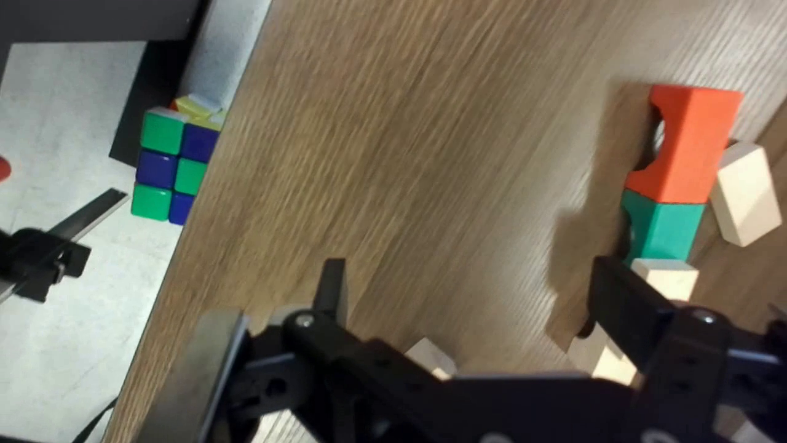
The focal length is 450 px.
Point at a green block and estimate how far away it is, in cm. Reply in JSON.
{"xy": [665, 223], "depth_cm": 25.1}
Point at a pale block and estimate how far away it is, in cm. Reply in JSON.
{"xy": [744, 200], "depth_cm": 27.3}
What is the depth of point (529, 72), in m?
0.240
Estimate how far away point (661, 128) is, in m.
0.263
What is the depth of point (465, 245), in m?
0.271
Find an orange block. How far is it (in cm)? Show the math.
Position in the image: (698, 109)
Edges: (666, 203), (698, 88)
Apparent size = sqrt((698 - 666)^2 + (203 - 88)^2) = 119 px
True size: about 6.0 cm
Distance = focal length * true size / apparent size = 450 * 6.0 / 119 = 22.7 cm
